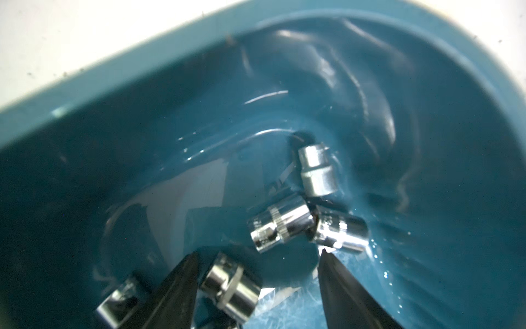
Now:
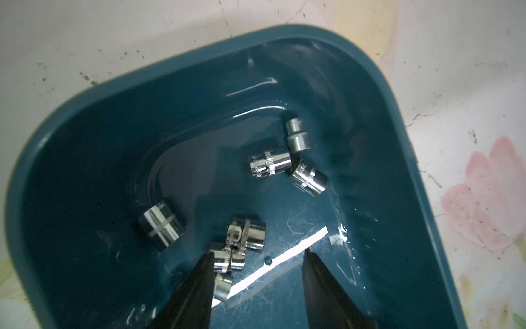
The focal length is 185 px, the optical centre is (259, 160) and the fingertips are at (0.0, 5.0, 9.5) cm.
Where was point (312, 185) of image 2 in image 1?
[349, 244]
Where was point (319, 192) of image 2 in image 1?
[360, 249]
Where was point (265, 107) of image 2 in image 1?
[265, 131]
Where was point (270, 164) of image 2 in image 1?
[281, 228]
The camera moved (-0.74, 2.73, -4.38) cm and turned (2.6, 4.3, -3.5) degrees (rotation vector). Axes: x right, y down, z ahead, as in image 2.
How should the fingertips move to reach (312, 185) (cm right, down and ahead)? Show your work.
Same point in image 1: (349, 244)
Lens distortion: small
Without the rotation = (349, 244) rotated by (-2.6, -4.3, 3.5) degrees = (329, 256)
Disparity in y = 256 − 185 = 71 px
Pixels from centre = 256 − 160 = 96 px
Depth = (focal length × move down − pixels from centre × move ahead) / disparity = (185 × 2.73 − 96 × (-4.38)) / 71 = (505.05 − (-420.48)) / 71 = 925.53 / 71 = 13.0 cm
Right of the camera = (x − centre x) × depth / focal length = (312 − 259) × 13.0 / 185 = 3.7 cm
Down from the camera = (y − centre y) × depth / focal length = (185 − 160) × 13.0 / 185 = 1.8 cm
Offset = (right, down, depth) − fingertips = (3.7, 1.8, 13.0) − (0.0, 5.0, 9.5) = (3.7, -3.2, 3.5) cm
Is that point where the fingertips would close? no
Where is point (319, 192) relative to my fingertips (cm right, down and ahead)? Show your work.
Same point in image 1: (360, 249)
Lens distortion: small
Without the rotation = (360, 249) rotated by (-2.6, -4.3, 3.5) degrees = (339, 262)
Disparity in y = 262 − 192 = 70 px
Pixels from centre = 262 − 160 = 102 px
Depth = (focal length × move down − pixels from centre × move ahead) / disparity = (185 × 2.73 − 102 × (-4.38)) / 70 = (505.05 − (-446.76)) / 70 = 951.81 / 70 = 13.6 cm
Right of the camera ≈ 4.4 cm
Down from the camera ≈ 2.2 cm
Offset = (right, down, depth) − fingertips = (4.4, 2.2, 13.6) − (0.0, 5.0, 9.5) = (4.4, -2.8, 4.1) cm
Is that point where the fingertips would close? no
